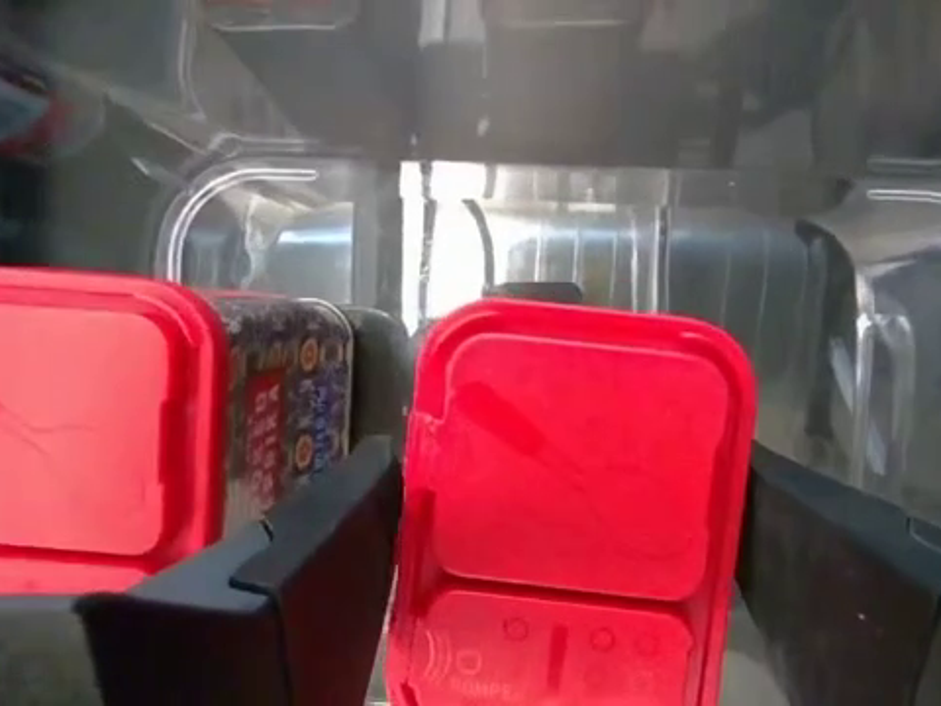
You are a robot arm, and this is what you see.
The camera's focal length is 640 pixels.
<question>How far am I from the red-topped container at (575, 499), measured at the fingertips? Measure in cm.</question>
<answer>Around 2.5 cm.</answer>
